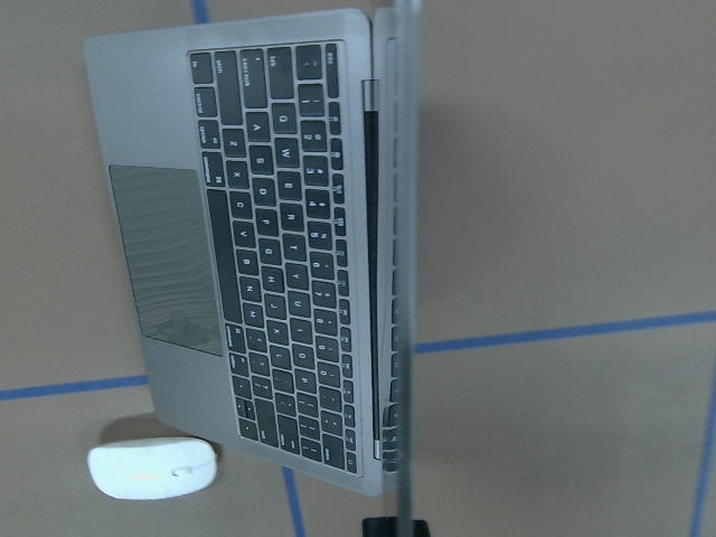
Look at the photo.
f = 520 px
As for pixel (517, 64) and pixel (134, 508), the farther away is pixel (134, 508).
Of pixel (357, 34) and pixel (646, 305), the one in front from the camera's view is pixel (357, 34).
Pixel (629, 363) lies at roughly 0.45 m from the camera.
Pixel (521, 37) and pixel (648, 467) differ in depth, and the closer of them is pixel (521, 37).
